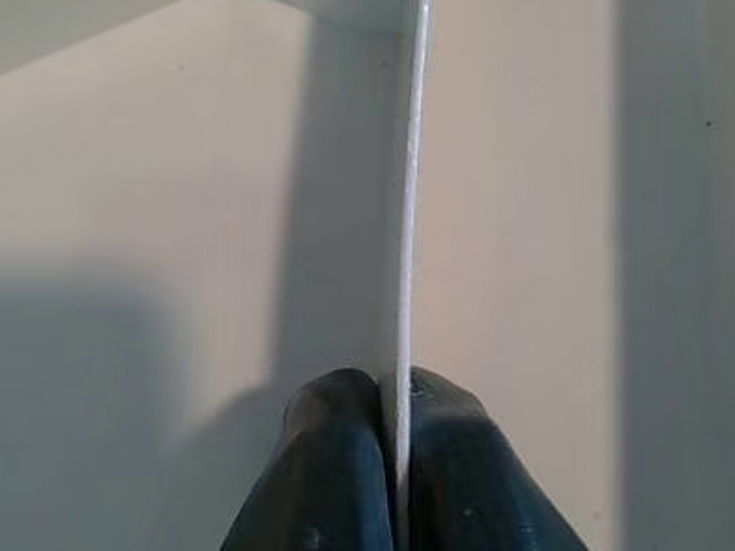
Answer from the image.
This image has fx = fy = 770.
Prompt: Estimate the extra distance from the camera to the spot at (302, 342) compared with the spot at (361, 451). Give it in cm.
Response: 4.6 cm

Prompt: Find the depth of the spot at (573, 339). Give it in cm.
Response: 11.8 cm

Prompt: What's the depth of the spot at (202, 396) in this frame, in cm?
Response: 11.7 cm

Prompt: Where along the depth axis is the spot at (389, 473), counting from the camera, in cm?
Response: 7.4 cm

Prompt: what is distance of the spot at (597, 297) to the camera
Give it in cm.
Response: 12.3 cm

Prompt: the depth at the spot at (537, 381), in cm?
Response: 11.2 cm

